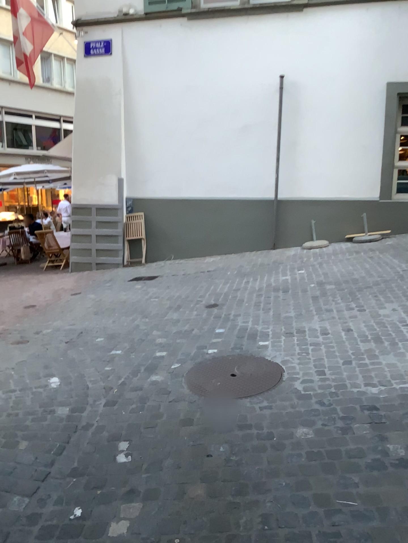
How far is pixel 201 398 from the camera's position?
2.89 meters

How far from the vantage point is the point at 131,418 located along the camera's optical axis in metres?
2.72

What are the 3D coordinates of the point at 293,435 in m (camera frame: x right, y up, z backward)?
(0.48, -0.89, -2.39)

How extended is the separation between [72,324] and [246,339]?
200 centimetres

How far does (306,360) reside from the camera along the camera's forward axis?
10.8 ft

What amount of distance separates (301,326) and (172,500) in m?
2.30

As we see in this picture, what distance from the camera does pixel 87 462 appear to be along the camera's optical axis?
2.31 meters

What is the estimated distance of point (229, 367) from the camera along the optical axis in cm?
335

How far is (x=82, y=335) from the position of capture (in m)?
4.40

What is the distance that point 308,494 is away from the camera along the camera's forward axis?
1.94 m

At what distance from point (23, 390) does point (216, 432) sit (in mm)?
1453

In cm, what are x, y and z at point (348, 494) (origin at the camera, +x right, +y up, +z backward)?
(62, -97, -192)

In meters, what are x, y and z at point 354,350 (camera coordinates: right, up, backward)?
(1.13, -0.63, -3.36)

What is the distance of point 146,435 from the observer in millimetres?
2520

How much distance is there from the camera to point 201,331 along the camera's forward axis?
422 centimetres

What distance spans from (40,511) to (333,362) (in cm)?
207

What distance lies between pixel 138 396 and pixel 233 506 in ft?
4.03

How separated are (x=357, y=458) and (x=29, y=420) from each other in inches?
72.8
